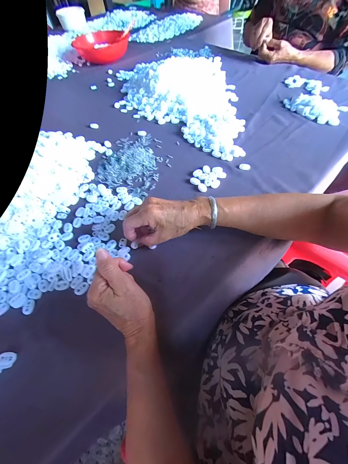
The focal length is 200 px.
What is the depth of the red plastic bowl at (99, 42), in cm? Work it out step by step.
Opposite edges: (71, 44), (132, 27)
Physical size ≈ 27.1 cm
Size in the image = √((132 − 71)² + (44 − 27)²) = 63 px
Depth = focal length × physical size ÷ size in the image = 200 × 27.1 ÷ 63 = 86.0 cm
